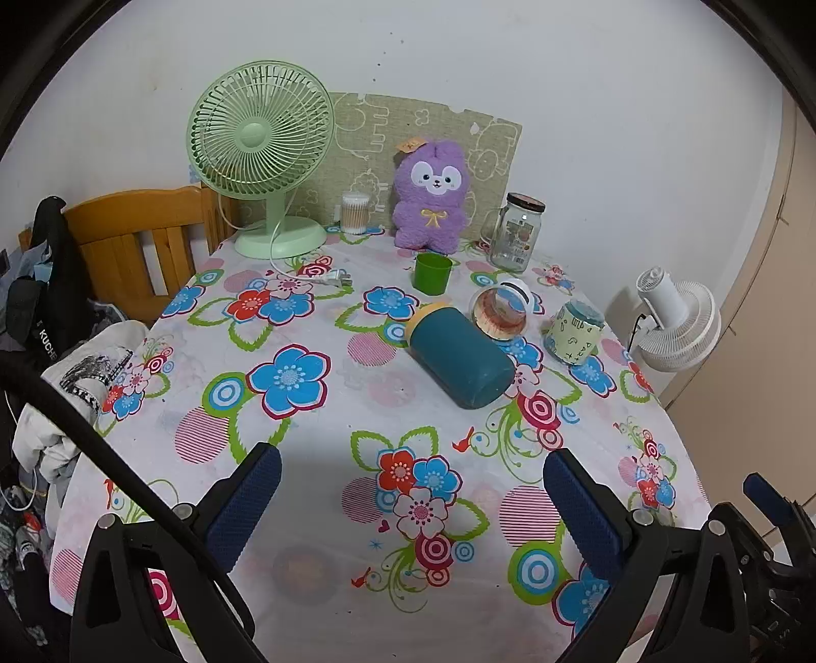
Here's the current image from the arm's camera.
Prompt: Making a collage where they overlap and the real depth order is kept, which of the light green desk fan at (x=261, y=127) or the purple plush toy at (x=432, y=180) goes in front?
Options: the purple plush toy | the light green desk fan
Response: the light green desk fan

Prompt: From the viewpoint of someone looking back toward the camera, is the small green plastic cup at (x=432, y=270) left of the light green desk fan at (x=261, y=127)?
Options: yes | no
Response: yes

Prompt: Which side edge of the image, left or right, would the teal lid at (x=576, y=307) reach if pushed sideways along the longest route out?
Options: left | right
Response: left

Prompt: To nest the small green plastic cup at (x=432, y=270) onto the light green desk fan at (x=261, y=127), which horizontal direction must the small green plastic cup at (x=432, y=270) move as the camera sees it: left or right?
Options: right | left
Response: left

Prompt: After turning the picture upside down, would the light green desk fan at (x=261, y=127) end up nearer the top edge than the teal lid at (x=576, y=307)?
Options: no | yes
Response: no

